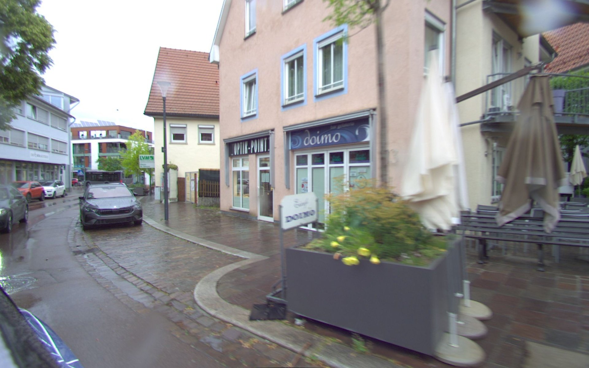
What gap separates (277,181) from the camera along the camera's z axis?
32.2 feet

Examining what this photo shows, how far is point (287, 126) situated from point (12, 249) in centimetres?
799

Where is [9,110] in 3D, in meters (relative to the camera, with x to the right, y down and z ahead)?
(-14.65, -3.68, 15.97)

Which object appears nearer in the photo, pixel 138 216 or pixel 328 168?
pixel 328 168

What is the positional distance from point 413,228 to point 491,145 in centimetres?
623

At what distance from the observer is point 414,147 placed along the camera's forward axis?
6.35 metres

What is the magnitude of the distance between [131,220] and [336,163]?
6984mm

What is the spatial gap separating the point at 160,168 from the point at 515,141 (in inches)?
765

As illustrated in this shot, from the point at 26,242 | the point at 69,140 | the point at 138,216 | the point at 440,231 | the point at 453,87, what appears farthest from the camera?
the point at 69,140

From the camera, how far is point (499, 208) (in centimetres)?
762

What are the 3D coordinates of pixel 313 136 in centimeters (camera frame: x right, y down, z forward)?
(64, -126, 856)

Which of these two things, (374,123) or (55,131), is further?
(55,131)

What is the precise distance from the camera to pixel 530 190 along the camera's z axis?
11.6m

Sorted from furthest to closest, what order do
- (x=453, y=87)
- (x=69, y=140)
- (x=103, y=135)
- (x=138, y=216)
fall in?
(x=103, y=135), (x=69, y=140), (x=138, y=216), (x=453, y=87)

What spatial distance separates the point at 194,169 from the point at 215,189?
565 cm

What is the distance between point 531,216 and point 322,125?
23.7 ft

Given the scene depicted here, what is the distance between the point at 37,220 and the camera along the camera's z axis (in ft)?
45.9

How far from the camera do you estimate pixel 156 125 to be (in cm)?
2054

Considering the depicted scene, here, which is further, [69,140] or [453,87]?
[69,140]

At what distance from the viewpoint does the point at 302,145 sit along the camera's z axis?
886cm

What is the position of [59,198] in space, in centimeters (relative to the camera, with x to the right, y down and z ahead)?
(-2078, 137, 2762)

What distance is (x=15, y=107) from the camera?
16.6m

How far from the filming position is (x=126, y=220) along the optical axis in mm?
10006
